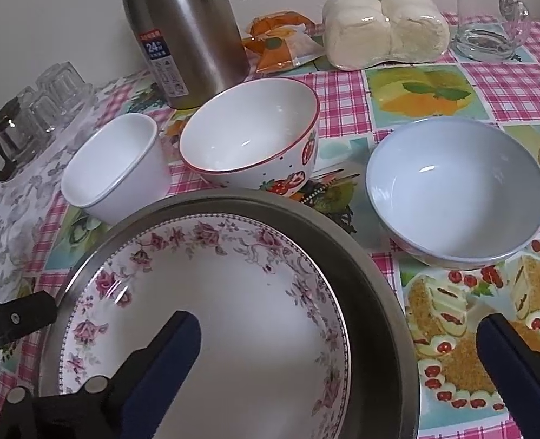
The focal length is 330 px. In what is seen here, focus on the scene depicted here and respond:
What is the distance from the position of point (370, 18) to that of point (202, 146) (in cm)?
22.4

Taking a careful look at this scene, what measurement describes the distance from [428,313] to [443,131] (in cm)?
12.5

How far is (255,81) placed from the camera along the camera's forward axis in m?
0.28

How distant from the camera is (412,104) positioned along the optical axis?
0.29 m

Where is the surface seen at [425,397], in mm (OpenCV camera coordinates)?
(84, 103, 155)

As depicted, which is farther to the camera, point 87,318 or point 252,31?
point 252,31

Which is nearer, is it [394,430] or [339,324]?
[394,430]

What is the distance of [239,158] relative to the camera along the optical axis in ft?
1.00

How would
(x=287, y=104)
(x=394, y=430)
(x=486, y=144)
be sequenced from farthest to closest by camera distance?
(x=287, y=104), (x=486, y=144), (x=394, y=430)

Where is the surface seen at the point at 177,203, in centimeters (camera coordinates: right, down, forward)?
(-6.2, -1.0, 21.6)

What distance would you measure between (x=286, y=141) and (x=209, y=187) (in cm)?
8.3

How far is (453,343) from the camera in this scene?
0.549 feet

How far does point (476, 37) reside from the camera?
11.87 inches

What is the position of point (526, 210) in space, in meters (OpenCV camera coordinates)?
(0.153, -0.005, 0.157)

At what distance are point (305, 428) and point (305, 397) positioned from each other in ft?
0.06

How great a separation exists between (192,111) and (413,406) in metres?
0.39

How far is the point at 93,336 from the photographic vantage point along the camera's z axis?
0.629ft

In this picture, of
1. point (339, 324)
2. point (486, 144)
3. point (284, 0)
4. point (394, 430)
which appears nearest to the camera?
point (394, 430)

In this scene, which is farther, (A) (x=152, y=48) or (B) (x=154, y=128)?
(A) (x=152, y=48)

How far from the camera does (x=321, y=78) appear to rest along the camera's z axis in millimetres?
357

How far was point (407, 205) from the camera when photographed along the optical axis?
20.7 centimetres

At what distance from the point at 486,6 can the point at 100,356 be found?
489mm

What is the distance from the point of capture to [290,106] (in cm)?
27.5
